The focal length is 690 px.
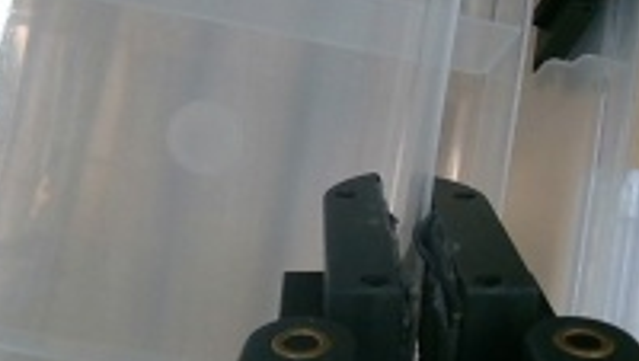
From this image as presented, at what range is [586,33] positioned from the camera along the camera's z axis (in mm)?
218

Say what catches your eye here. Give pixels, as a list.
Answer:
- lid (285, 97)

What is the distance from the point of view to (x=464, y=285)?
82 mm

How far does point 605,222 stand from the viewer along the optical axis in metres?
0.19

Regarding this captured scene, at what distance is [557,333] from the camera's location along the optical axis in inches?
2.95

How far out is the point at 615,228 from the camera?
7.45 inches

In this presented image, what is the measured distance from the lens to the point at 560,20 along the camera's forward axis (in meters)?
0.22
